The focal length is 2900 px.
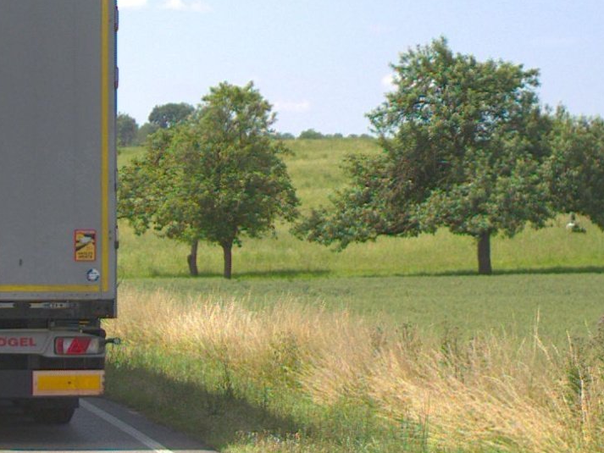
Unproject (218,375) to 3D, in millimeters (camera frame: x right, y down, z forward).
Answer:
(-912, 1621, 31772)

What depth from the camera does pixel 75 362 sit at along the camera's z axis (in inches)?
881

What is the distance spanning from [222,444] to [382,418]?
1.29m

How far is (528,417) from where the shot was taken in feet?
67.3

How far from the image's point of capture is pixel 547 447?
760 inches

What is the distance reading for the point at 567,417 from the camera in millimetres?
19569

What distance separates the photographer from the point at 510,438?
2059cm

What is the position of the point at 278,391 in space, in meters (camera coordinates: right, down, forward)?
(-0.22, 1.56, 27.68)

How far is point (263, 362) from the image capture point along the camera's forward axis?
33.9 meters

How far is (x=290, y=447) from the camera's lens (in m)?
21.3

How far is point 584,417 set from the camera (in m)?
19.0

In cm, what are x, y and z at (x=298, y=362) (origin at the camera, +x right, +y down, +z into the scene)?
(-4, 148, 3168)

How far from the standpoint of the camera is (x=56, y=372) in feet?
74.6

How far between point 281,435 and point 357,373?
156 inches
